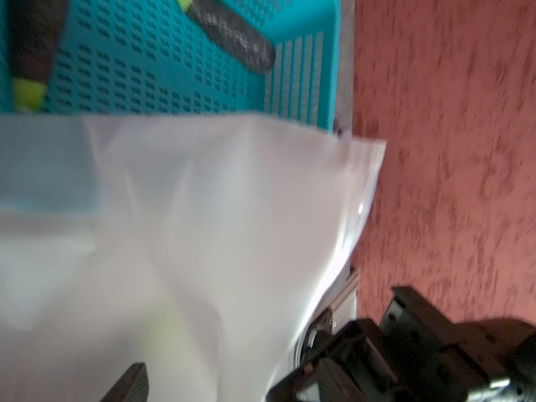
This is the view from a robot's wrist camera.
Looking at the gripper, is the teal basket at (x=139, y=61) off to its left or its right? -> left
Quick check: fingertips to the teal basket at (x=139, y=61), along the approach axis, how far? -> approx. 23.2 cm
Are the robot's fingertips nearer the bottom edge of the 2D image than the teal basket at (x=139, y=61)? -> yes
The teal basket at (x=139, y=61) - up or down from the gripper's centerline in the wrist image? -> up
